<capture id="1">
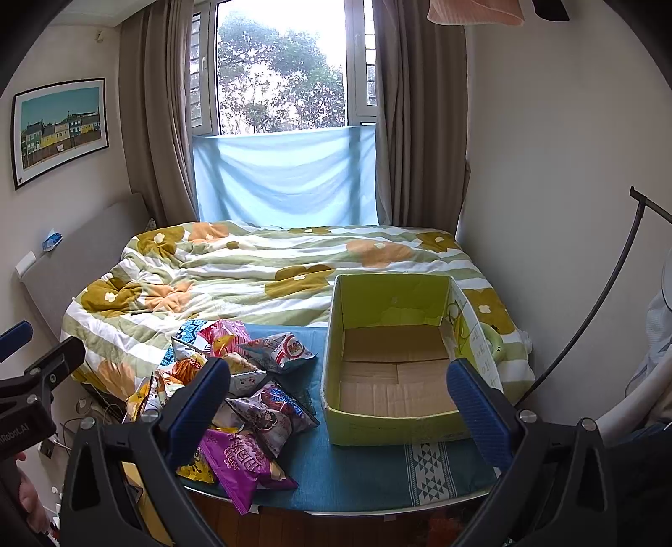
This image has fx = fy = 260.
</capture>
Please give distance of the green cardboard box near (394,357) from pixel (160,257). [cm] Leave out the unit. 128
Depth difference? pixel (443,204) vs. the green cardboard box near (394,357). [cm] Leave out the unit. 104
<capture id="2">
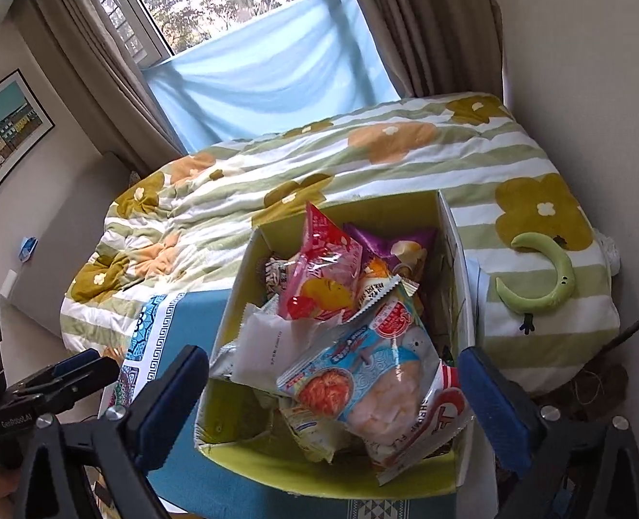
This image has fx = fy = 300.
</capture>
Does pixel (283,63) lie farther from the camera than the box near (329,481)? yes
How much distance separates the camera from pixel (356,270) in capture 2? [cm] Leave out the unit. 26
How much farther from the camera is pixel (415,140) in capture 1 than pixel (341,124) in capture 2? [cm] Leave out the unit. 19
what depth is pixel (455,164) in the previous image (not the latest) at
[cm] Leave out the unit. 136
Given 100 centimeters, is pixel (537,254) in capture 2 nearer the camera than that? yes
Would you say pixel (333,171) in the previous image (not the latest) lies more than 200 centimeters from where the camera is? no
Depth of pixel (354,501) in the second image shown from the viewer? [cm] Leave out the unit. 24
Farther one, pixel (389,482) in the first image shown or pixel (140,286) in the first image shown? pixel (140,286) in the first image shown
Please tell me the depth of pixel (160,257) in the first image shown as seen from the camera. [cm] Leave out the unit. 113
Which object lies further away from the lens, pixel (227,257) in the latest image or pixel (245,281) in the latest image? pixel (227,257) in the latest image
